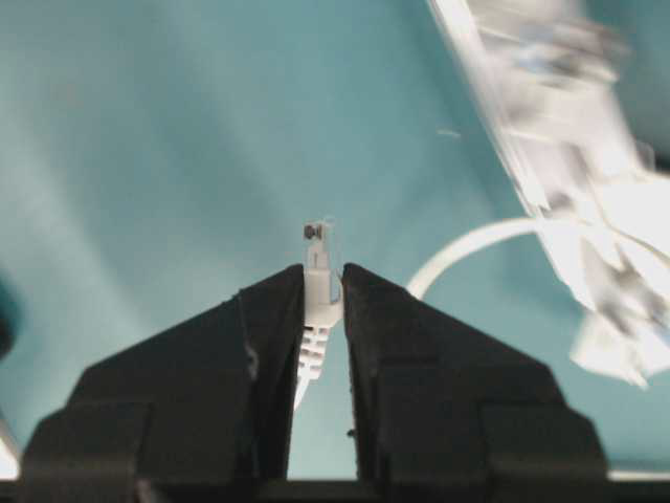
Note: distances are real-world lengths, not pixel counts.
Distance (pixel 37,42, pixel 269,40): 0.08 m
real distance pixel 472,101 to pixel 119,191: 0.13 m
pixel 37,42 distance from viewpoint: 0.23 m
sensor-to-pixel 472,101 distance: 0.22 m
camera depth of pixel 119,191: 0.24 m
